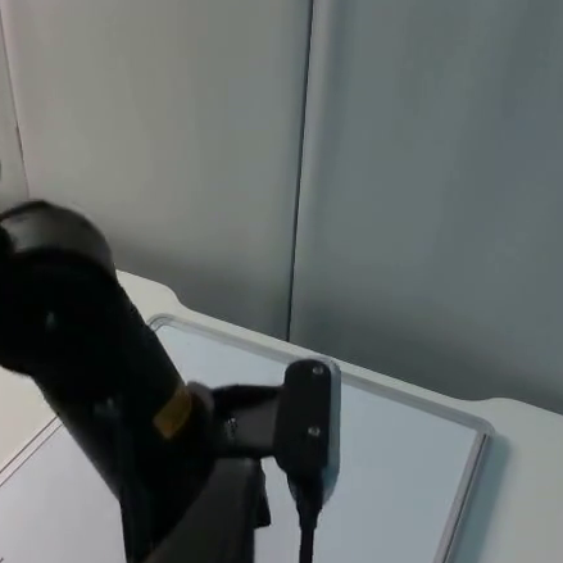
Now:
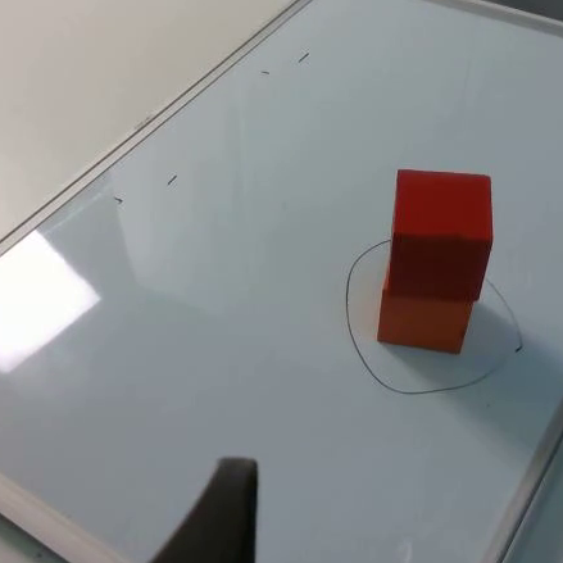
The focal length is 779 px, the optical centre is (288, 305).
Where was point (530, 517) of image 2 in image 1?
out of view
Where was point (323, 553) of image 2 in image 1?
out of view
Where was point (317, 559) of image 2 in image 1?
out of view
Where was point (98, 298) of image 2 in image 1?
out of view
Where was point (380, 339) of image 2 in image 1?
out of view
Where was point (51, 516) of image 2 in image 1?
out of view
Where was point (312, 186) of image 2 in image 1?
hidden
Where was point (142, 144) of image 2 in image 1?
out of view
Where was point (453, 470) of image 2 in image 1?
out of view
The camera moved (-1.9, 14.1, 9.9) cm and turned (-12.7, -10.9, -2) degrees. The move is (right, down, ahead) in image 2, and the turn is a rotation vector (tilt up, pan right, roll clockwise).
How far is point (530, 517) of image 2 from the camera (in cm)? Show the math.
Same point in image 1: out of view, so can't triangulate
Depth: about 40.3 cm
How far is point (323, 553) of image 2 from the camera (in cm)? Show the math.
Same point in image 1: out of view, so can't triangulate
Depth: about 39.3 cm
